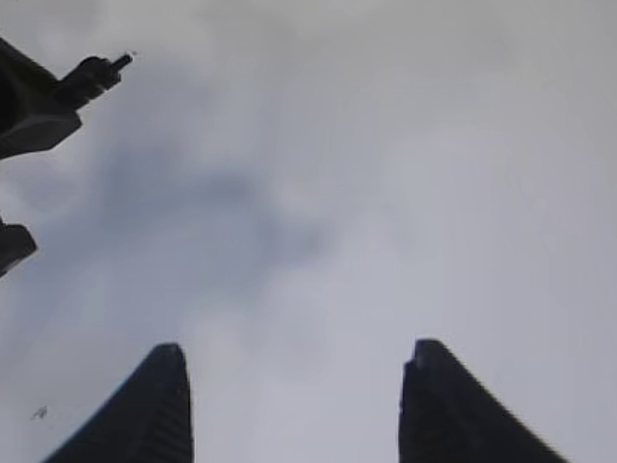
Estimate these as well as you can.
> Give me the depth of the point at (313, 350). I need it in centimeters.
40.5 centimeters
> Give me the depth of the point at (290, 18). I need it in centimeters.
45.0 centimeters
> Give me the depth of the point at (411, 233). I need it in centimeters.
42.5 centimeters
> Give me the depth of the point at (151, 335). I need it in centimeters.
40.0 centimeters
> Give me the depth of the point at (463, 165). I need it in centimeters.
43.7 centimeters
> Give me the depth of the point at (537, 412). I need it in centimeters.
40.8 centimeters
